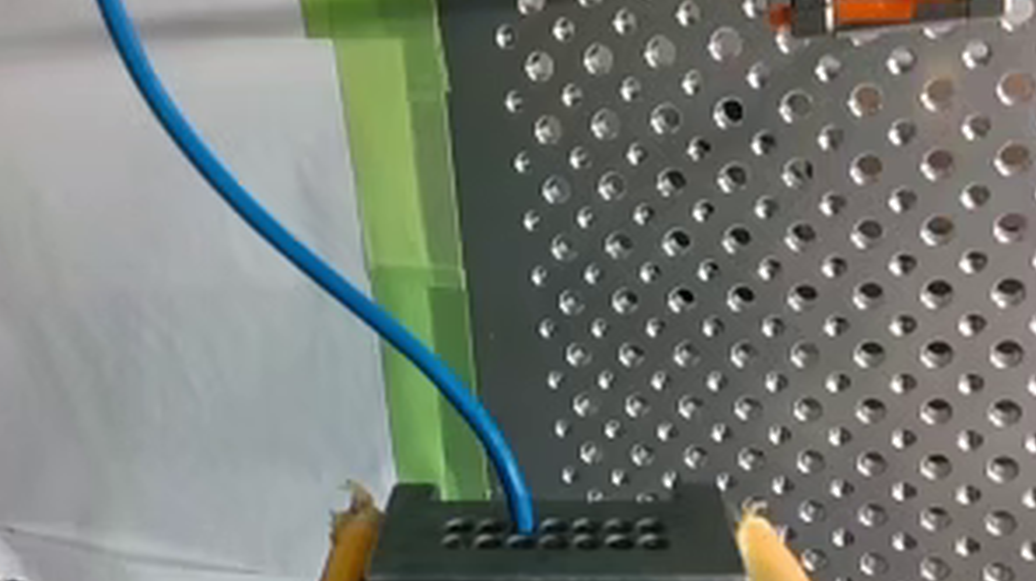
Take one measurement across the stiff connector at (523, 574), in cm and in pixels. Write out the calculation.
Actual size ≈ 4.1 cm
Edge pixels: (365, 574), (743, 574)
Size in pixels = 743 - 365 = 378 px
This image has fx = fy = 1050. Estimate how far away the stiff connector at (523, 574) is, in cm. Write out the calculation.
Depth = focal length * actual size / size in pixels = 1050 * 4.1 / 378 = 11.4 cm
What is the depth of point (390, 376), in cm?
41.4
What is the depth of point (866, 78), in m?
0.31
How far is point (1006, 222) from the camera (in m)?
0.32
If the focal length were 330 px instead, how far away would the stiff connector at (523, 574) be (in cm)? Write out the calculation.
Depth = focal length * actual size / size in pixels = 330 * 4.1 / 378 = 3.6 cm
